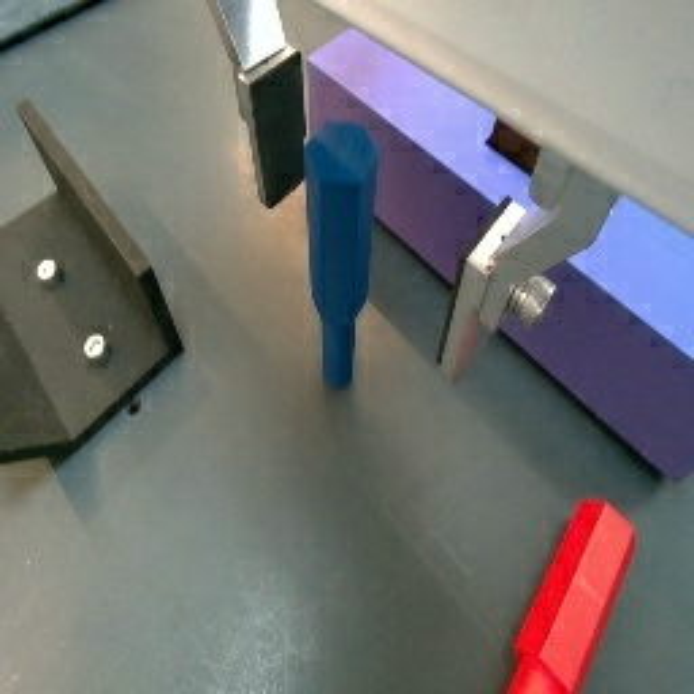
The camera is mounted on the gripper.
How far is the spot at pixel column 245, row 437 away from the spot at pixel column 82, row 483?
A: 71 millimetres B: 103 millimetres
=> A
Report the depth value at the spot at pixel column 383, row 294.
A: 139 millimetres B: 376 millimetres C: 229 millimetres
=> C
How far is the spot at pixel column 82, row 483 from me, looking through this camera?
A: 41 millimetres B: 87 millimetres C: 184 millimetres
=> C
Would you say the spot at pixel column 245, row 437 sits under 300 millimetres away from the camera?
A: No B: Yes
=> B
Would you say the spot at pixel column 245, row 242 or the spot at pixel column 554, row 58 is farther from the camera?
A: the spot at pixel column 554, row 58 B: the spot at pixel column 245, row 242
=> B
